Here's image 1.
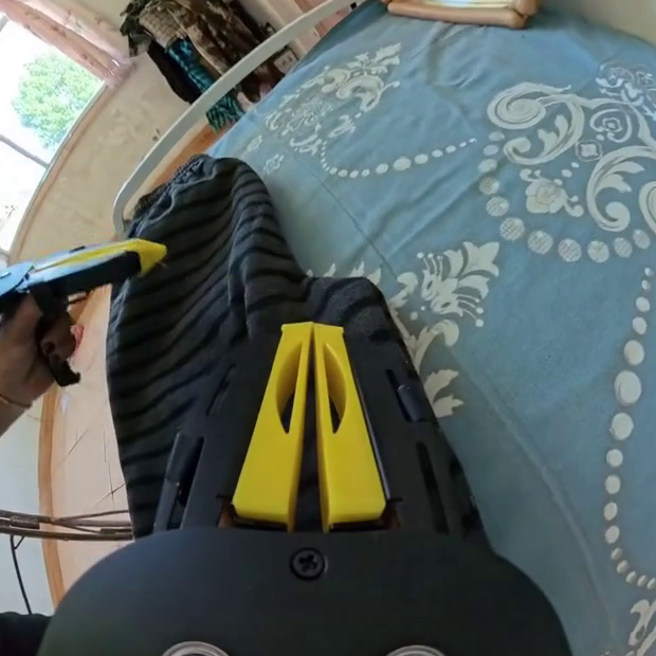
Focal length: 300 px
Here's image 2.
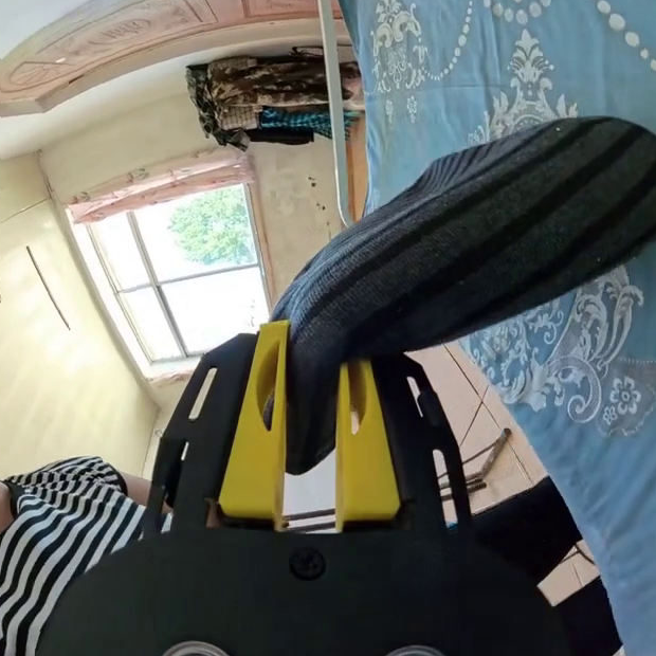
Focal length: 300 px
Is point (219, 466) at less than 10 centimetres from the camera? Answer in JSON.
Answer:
{"value": true}
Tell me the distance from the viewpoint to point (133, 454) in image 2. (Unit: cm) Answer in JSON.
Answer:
{"value_cm": 286.8}
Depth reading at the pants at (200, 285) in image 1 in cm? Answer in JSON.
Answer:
{"value_cm": 27.8}
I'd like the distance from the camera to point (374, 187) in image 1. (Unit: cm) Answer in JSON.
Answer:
{"value_cm": 24.4}
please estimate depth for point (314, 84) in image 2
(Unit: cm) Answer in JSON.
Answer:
{"value_cm": 135.2}
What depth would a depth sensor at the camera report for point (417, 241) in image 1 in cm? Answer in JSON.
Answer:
{"value_cm": 20.5}
